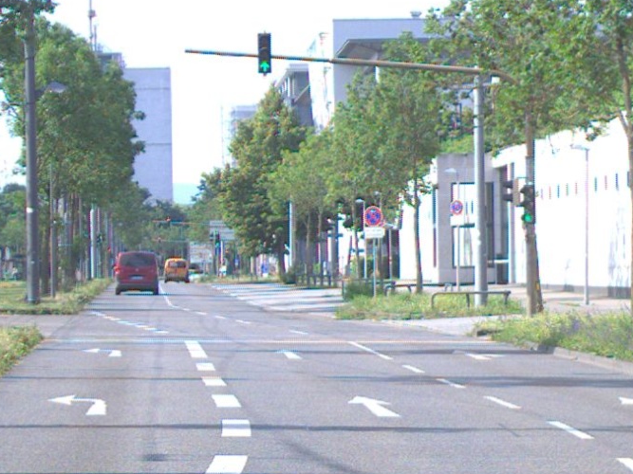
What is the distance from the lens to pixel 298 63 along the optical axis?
216 ft

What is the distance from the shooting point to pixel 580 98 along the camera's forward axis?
68297 mm

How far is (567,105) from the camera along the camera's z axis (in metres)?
70.6

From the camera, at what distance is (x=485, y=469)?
81.3 feet

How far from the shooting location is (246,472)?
78.8ft
